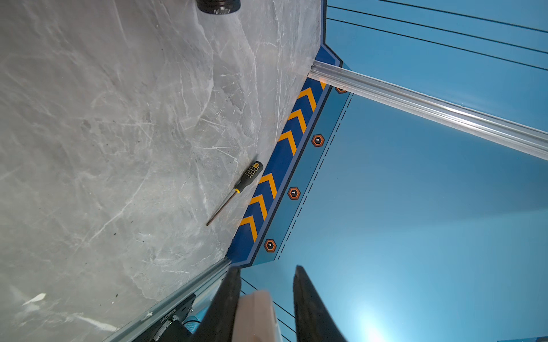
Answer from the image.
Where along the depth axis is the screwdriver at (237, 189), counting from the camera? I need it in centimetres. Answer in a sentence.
In camera coordinates, the screwdriver at (237, 189) has a depth of 45.3 centimetres.
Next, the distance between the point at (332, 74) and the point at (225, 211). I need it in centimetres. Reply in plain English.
Straight-line distance, the point at (332, 74) to the point at (225, 211): 56.3 centimetres.
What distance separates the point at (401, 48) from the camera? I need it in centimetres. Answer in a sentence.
The depth of the point at (401, 48) is 48.0 centimetres.
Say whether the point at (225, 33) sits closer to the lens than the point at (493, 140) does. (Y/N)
Y.
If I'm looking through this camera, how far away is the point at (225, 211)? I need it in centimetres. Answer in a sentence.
The camera sees the point at (225, 211) at a depth of 46.9 centimetres.
